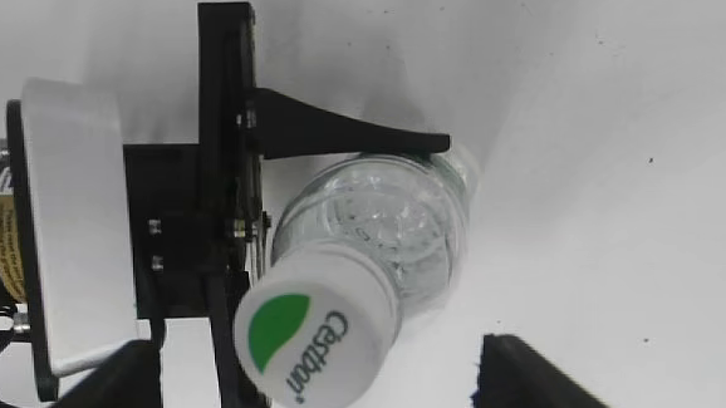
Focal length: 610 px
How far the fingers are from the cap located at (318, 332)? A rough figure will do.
Close to 1cm.
